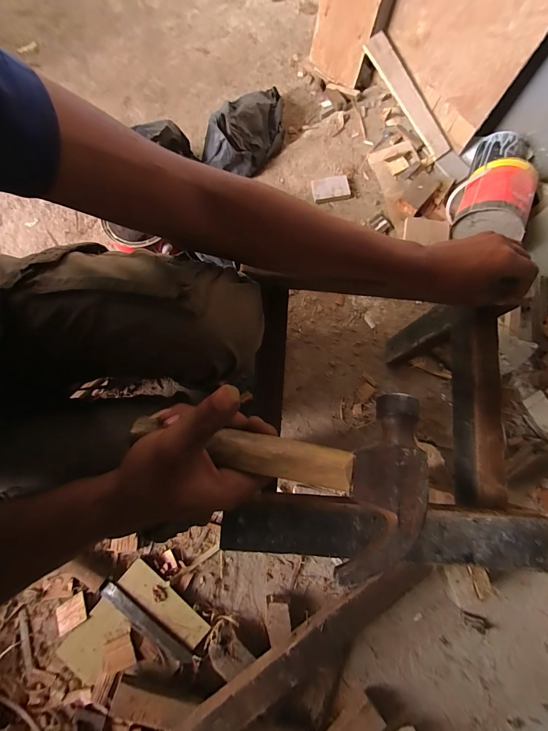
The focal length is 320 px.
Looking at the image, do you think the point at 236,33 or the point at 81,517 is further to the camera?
the point at 236,33

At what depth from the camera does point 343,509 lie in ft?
1.142

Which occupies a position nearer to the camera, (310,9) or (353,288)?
(353,288)

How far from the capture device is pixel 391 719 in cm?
62.7

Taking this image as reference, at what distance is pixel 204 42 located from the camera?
3.296ft

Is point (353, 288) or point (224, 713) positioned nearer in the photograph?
point (353, 288)

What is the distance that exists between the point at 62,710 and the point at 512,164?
4.896 feet

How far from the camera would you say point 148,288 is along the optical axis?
0.277m

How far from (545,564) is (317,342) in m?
0.551

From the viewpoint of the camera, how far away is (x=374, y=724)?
603mm

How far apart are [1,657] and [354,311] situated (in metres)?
1.050

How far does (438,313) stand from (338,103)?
763 millimetres

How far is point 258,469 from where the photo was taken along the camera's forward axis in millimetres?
227

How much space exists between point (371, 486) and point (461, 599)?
65.1 centimetres

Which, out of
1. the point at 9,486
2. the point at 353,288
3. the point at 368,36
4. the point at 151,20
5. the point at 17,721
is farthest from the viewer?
the point at 151,20

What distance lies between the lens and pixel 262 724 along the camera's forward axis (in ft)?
2.020

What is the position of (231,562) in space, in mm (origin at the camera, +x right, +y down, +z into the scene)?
(-92, 423, 689)

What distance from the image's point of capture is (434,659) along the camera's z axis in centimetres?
66.6

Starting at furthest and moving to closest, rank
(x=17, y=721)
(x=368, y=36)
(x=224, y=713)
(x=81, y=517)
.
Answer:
(x=368, y=36), (x=17, y=721), (x=224, y=713), (x=81, y=517)

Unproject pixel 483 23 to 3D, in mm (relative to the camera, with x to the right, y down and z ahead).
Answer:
(459, -748, 701)

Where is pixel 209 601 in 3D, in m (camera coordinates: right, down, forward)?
(-0.133, 0.490, 0.666)

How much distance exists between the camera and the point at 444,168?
90.4 cm

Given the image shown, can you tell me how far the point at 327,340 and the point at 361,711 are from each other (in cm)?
74.4
